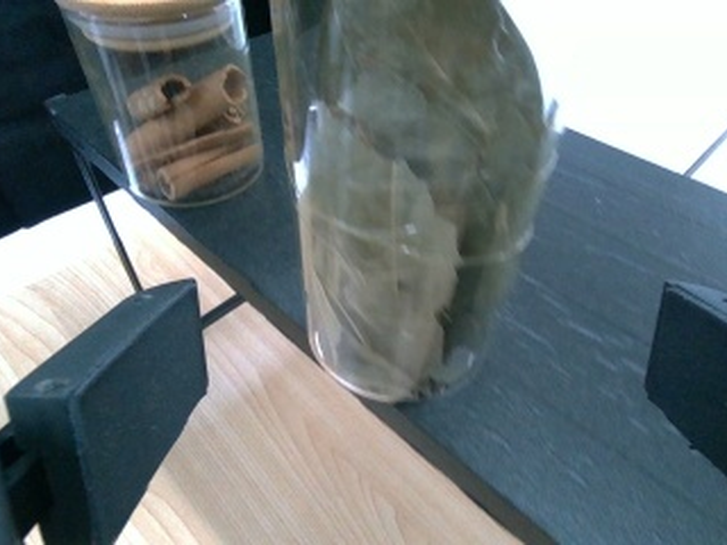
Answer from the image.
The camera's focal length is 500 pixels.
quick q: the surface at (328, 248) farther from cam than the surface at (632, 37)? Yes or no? No.
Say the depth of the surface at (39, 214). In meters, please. 1.171 m.
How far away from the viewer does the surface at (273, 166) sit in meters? 0.242 m.
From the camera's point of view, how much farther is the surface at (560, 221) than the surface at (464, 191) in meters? 0.104 m.
